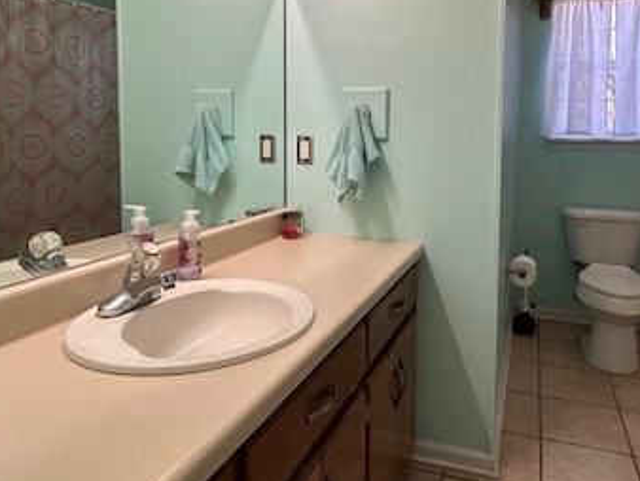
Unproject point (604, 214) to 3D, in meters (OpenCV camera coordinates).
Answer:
(1.59, -0.15, 2.44)

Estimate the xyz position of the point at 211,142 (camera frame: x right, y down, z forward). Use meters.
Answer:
(-0.32, -0.31, 1.44)

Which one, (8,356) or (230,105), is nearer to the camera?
(8,356)

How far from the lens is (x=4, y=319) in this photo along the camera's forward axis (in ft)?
2.96

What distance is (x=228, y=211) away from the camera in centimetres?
153

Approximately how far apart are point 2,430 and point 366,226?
3.84ft

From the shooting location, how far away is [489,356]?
1.57m

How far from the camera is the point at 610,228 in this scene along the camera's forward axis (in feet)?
8.03

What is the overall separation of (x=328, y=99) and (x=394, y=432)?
1073mm

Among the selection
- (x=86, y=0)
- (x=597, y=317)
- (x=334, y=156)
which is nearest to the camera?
(x=86, y=0)

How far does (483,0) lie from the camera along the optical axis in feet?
4.36

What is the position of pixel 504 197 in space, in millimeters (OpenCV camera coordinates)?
(703, -168, 1694)

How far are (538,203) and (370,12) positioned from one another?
1778mm

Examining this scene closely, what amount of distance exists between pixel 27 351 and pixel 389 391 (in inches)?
33.0

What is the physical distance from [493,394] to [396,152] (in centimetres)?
87

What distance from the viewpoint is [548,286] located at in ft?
9.16

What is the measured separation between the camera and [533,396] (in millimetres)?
2100

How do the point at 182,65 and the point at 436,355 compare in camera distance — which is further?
the point at 436,355

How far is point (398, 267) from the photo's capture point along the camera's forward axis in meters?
1.32

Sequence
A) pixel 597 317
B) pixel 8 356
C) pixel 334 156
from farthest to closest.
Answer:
pixel 597 317
pixel 334 156
pixel 8 356

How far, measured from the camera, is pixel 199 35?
1.37 metres

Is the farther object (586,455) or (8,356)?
(586,455)

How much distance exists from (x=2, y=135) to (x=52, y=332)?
1.22ft
